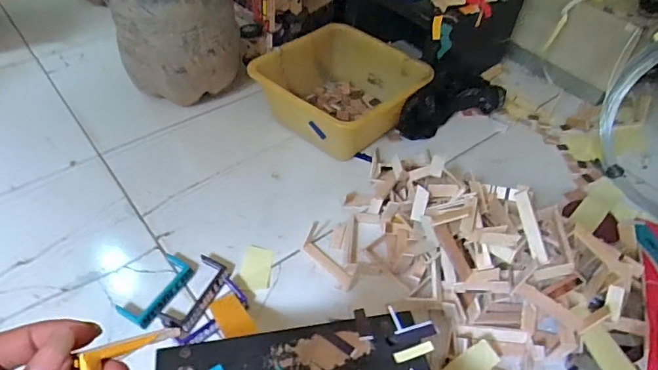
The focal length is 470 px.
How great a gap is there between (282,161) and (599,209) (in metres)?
0.555

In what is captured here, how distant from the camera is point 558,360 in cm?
62.4

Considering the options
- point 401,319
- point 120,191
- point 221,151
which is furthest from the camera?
point 221,151

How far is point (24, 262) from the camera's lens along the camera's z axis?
705mm

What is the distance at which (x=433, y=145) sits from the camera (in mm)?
899

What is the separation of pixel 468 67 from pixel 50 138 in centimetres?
81.3

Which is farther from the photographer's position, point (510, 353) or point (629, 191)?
point (629, 191)

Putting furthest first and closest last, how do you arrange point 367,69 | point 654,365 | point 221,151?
point 367,69
point 221,151
point 654,365

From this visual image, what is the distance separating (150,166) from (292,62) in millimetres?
338

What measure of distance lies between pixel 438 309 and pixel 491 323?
0.078 meters

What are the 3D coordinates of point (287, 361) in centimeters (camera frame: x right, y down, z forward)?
(-4.3, 18.1, 48.2)

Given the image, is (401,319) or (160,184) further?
(160,184)

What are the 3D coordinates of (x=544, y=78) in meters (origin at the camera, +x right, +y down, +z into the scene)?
(0.472, -0.234, 1.031)

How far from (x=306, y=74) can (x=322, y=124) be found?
0.199m

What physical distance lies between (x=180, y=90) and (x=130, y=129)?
121 mm

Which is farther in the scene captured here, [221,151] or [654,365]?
[221,151]

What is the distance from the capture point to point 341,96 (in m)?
0.981

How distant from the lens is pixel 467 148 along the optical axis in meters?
0.904

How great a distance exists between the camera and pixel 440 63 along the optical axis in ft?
2.937

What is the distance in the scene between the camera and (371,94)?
987 millimetres

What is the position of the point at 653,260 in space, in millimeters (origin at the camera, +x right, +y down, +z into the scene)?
(477, 111, 690)

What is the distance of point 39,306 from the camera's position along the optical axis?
2.146 ft

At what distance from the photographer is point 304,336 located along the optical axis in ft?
1.646
